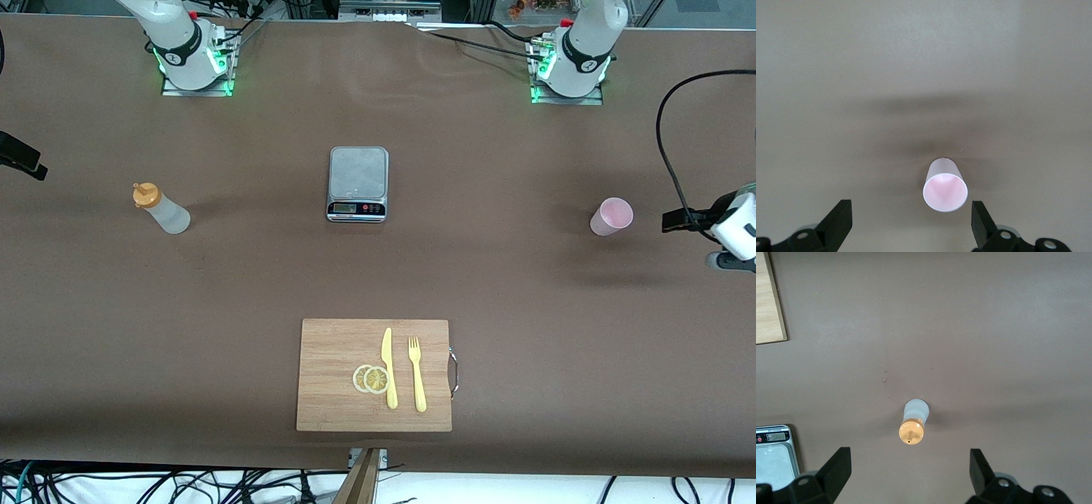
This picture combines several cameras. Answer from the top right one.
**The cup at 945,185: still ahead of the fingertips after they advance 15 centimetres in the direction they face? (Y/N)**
Y

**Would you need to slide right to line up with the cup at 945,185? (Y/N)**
Y

